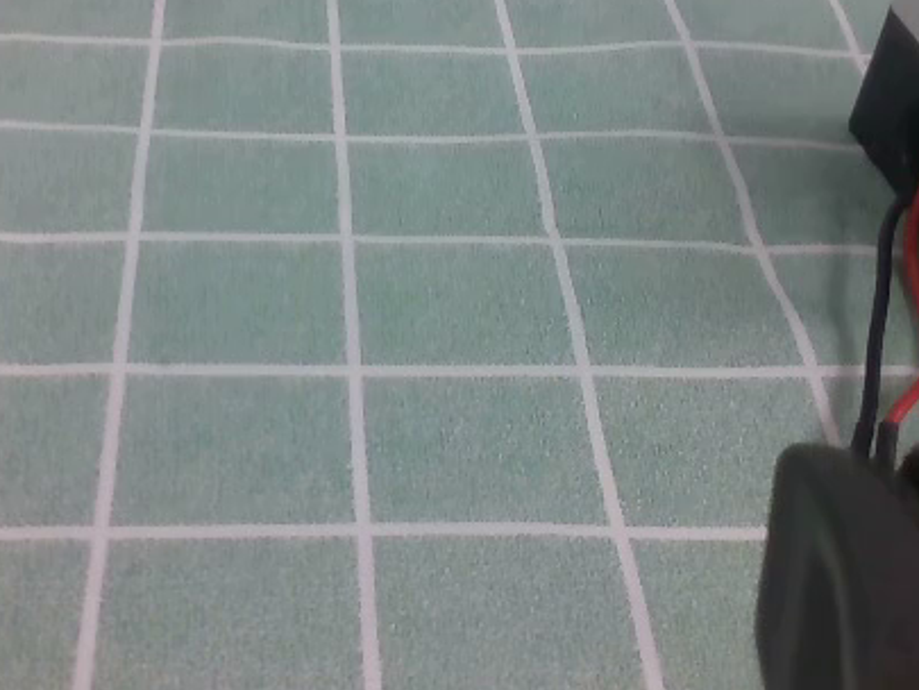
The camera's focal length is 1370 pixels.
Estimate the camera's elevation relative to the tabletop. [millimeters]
The camera is at 209 mm.
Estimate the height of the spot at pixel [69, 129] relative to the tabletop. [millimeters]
Its height is 0 mm.
